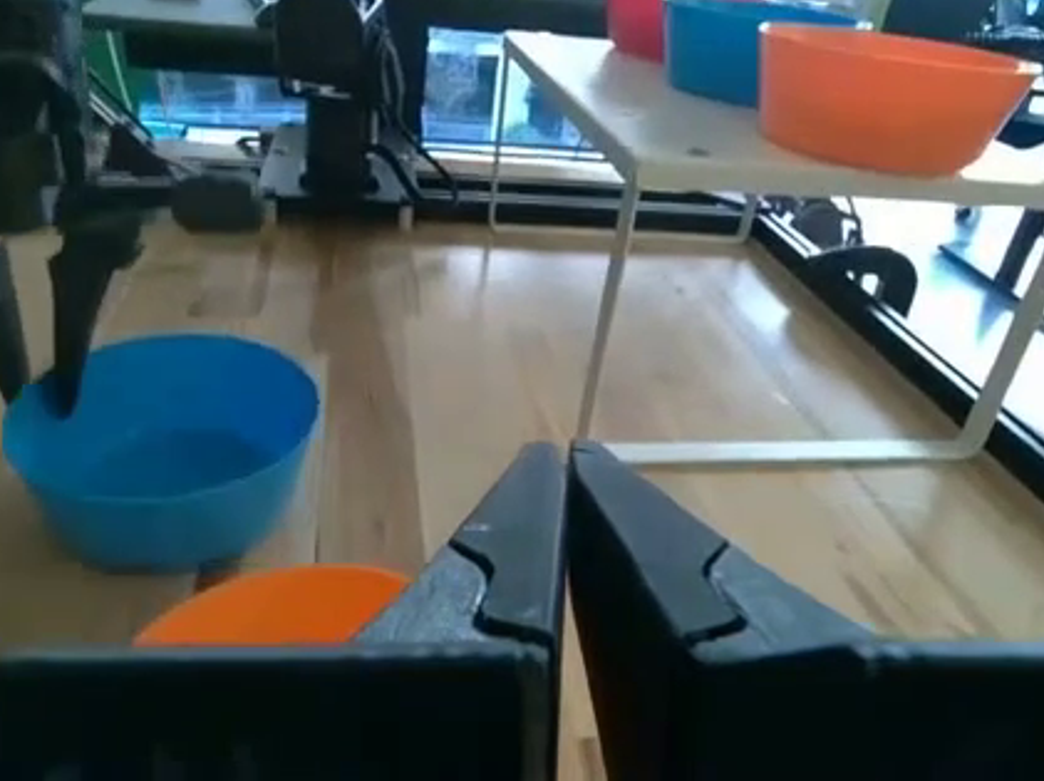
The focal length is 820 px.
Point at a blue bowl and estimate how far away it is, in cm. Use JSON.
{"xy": [162, 474], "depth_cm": 35.4}
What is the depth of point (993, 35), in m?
2.664
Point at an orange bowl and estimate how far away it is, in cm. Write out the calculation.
Position in the image: (889, 102)
Opposite edges: (761, 83), (1006, 122)
Apparent size = sqrt((1006 - 761)**2 + (122 - 83)**2) = 248 px
Actual size ~ 10.4 cm
Distance from the camera = focal length * actual size / apparent size = 820 * 10.4 / 248 = 34.4 cm
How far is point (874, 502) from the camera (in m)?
0.396
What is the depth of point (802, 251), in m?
0.642
